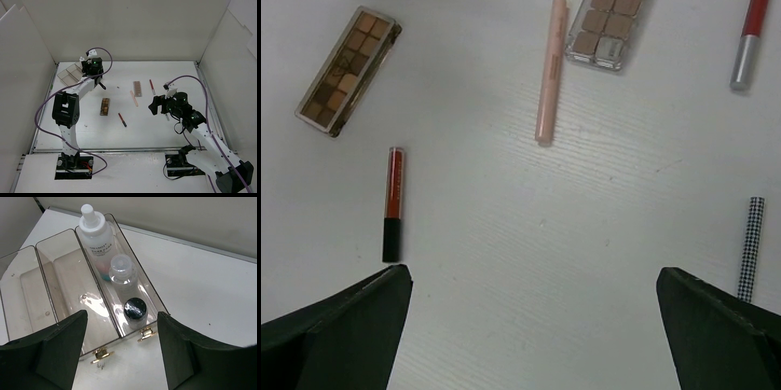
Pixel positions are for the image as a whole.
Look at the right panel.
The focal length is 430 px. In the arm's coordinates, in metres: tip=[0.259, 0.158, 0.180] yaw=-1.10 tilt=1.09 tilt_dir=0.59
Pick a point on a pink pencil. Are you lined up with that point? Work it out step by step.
Pink pencil: at (551, 72)
Where the gripper would land if it went straight down: (592, 293)
Error right in the image ≈ -0.026 m
Error up in the image ≈ 0.183 m
Image right, in the arm's axes = (cos(yaw), sin(yaw)) = (cos(-1.10), sin(-1.10)) = (0.454, -0.891)
Image up, in the arm's axes = (-sin(yaw), cos(yaw)) = (0.891, 0.454)
Move = error right × image right + error up × image up = -0.026 × (0.454, -0.891) + 0.183 × (0.891, 0.454) = (0.151, 0.106) m
Goal = tip + move = (0.259, 0.158) + (0.151, 0.106) = (0.410, 0.264) m
Length of the move = √(0.151² + 0.106²) = 0.184 m
Lined up (within 0.02 m)? 0.184 ≥ 0.02, so no
